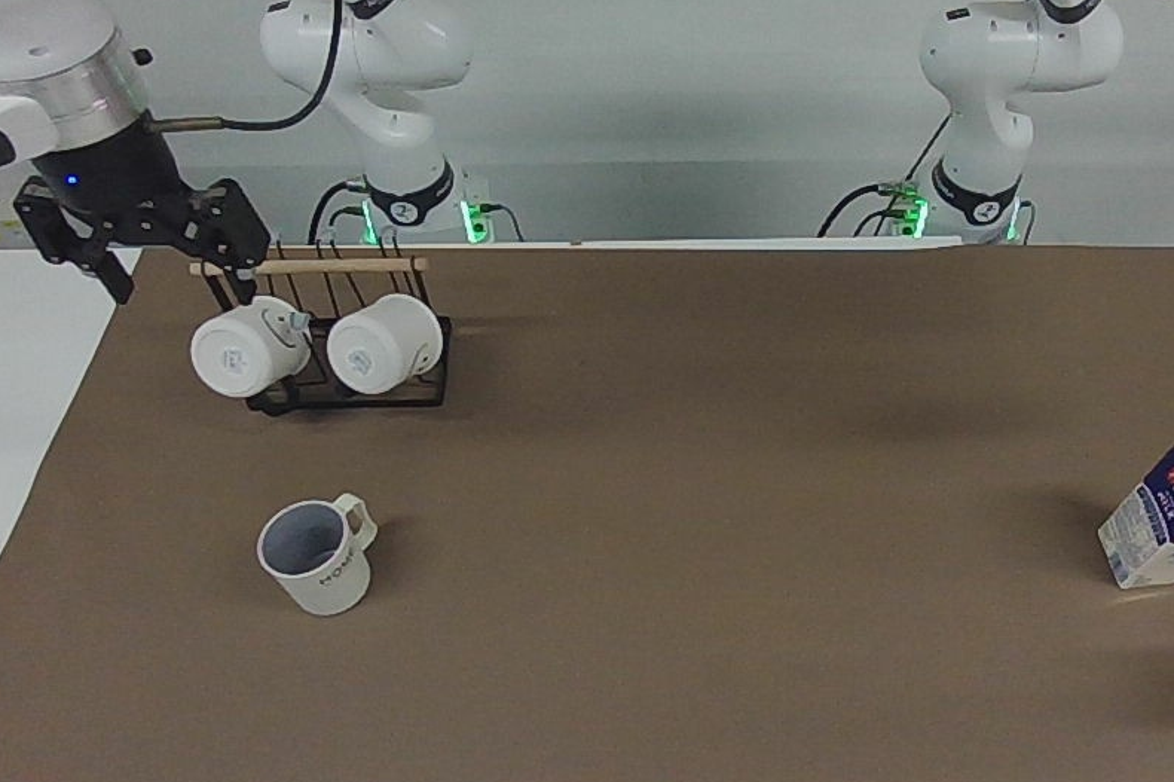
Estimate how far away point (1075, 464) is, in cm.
104.3
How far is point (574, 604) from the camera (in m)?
0.94
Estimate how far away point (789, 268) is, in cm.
123.0
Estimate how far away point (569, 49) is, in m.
1.68
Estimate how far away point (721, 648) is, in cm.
91.5
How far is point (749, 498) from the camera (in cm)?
101.7
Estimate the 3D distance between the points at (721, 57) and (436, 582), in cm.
117.7
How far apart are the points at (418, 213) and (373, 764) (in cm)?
76.4
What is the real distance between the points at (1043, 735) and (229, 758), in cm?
76.2
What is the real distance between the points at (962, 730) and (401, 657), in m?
0.55
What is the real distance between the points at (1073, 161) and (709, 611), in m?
1.48
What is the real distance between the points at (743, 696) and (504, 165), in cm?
136.6
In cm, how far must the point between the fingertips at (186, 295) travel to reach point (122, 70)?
20.2
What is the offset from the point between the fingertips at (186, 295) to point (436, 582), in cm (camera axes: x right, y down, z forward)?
11.5, 26.2, 25.6
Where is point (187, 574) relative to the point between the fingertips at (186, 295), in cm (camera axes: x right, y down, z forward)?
-14.3, 25.4, 25.6
